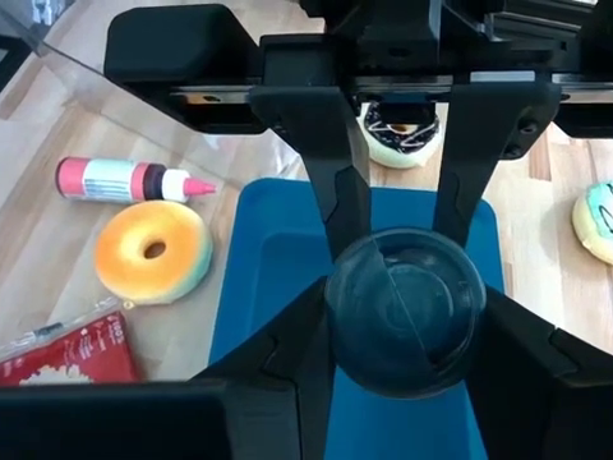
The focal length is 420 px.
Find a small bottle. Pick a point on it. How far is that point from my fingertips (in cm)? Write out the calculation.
Where the fingertips would meet: at (405, 297), depth ≈ 10.9 cm
Small bottle: at (118, 180), depth ≈ 32.8 cm
Ahead = object depth − fingertip depth = 32.8 − 10.9 = 21.9 cm
Right of the fingertips ≈ -20.7 cm
Down from the fingertips ≈ -5.5 cm
Total distance = √(ahead² + right² + down²) = √(21.9² + (-20.7)² + (-5.5)²) = 30.6 cm
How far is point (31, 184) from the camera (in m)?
0.351
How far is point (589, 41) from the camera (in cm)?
12.1
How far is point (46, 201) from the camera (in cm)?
34.5
